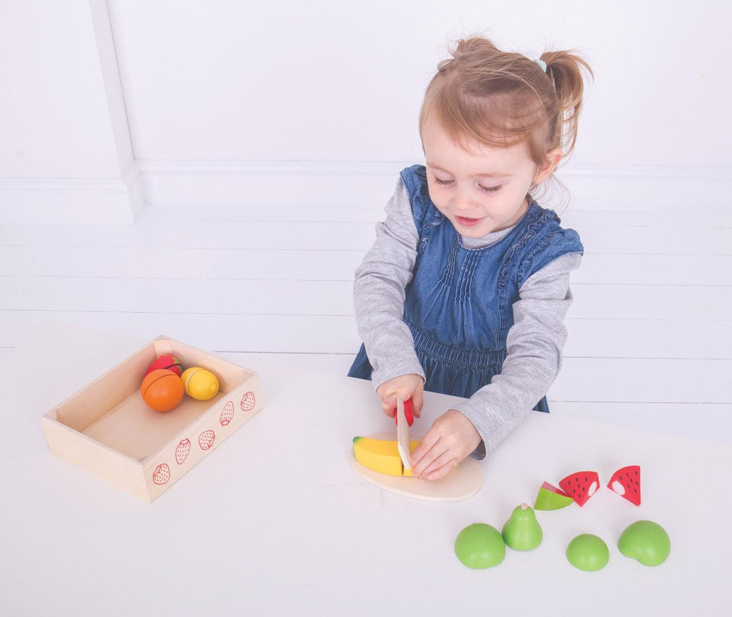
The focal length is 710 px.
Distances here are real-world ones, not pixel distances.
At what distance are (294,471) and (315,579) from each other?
0.48 ft

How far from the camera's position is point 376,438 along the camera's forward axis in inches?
32.9

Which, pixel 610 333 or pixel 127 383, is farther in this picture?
pixel 610 333

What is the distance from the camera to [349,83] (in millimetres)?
2414

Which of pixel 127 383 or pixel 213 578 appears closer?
pixel 213 578

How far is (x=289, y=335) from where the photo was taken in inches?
76.3

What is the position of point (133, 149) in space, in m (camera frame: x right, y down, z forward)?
(-0.84, -0.58, 2.58)

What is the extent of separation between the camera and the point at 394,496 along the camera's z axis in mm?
760

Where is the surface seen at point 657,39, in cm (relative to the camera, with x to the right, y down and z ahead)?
(96, -89, 234)

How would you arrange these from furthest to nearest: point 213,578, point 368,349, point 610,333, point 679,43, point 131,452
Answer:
1. point 679,43
2. point 610,333
3. point 368,349
4. point 131,452
5. point 213,578

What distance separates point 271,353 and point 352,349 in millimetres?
215

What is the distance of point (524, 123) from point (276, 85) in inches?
65.7

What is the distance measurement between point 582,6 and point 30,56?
1.77 meters

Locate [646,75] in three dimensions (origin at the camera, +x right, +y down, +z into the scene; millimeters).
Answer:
(949, -788, 2411)

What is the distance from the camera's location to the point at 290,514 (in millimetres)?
731

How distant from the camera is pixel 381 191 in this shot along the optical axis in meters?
2.61

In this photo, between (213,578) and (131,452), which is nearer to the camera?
(213,578)

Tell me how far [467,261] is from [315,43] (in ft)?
4.92

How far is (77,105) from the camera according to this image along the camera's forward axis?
234cm

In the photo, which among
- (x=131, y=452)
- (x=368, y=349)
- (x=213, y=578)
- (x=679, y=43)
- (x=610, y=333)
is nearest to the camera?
(x=213, y=578)

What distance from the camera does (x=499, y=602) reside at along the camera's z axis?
0.64 meters

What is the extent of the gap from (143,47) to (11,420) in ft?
6.10

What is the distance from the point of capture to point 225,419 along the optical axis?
825mm
